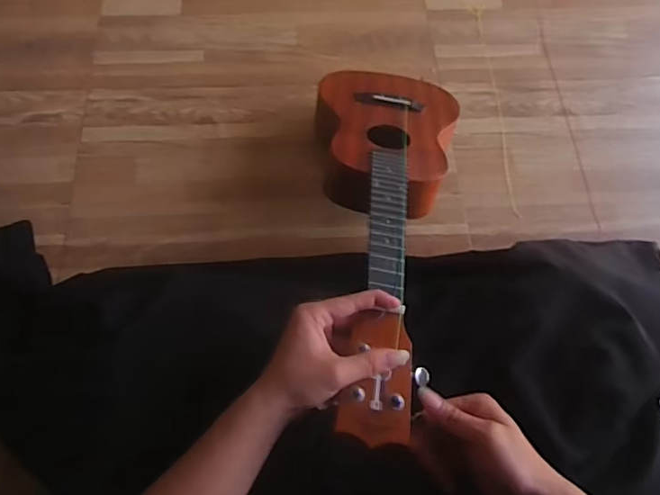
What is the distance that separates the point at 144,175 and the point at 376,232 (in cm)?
42.5

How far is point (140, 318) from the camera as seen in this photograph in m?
0.519

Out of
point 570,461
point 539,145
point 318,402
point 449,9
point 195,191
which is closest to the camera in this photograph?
point 318,402

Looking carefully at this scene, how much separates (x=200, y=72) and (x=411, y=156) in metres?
0.427

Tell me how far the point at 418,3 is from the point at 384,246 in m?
0.646

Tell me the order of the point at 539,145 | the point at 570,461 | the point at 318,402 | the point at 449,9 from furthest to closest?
the point at 449,9, the point at 539,145, the point at 570,461, the point at 318,402

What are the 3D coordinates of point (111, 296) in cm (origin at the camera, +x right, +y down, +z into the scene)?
(-22.5, 5.0, 54.5)

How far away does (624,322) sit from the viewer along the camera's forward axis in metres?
0.561

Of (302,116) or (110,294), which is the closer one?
(110,294)

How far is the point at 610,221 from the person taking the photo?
2.745ft

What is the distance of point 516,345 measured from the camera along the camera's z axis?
548 millimetres

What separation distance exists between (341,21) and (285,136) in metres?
0.274

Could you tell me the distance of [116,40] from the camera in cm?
93.4

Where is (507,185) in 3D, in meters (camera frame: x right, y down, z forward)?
(0.272, -0.095, 0.862)

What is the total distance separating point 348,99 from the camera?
776mm

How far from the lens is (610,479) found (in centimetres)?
51.6

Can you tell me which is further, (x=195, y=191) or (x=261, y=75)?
(x=261, y=75)

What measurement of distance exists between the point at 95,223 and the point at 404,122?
0.465 metres

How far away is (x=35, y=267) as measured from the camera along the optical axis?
72.3 cm

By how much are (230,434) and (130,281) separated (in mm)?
220

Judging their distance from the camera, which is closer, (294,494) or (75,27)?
(294,494)

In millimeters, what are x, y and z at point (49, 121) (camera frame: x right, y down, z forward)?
(-449, -202, 845)

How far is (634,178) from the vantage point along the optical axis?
2.888 feet
